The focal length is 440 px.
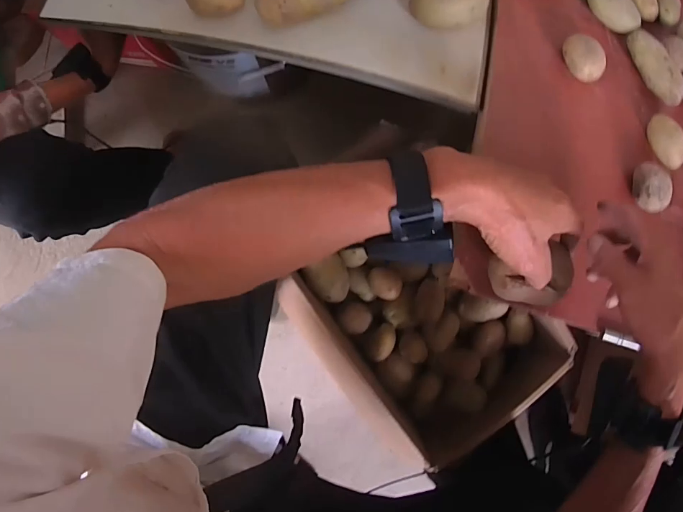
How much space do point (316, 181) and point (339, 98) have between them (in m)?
0.670

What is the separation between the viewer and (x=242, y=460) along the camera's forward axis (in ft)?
1.378

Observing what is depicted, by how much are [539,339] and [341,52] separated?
0.534 metres

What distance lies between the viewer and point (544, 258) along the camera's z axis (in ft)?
1.035

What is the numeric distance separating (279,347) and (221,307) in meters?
0.473

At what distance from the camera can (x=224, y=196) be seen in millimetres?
278

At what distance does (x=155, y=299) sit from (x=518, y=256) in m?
0.252

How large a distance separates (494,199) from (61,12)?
575 millimetres

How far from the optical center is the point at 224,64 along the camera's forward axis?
2.050 feet

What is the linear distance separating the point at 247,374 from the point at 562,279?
1.008ft

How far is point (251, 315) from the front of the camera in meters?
0.390

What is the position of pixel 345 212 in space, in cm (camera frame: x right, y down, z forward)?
(0.3, -2.8, 28.9)

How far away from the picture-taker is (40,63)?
774mm

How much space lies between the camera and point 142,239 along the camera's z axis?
26.7 centimetres

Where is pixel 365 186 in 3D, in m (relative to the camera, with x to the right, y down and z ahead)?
(0.016, -0.044, 0.282)

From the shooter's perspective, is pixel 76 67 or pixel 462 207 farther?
pixel 76 67

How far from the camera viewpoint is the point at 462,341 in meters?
0.670

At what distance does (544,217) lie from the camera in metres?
0.303

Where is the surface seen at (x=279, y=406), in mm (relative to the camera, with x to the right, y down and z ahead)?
(-110, 298, 831)
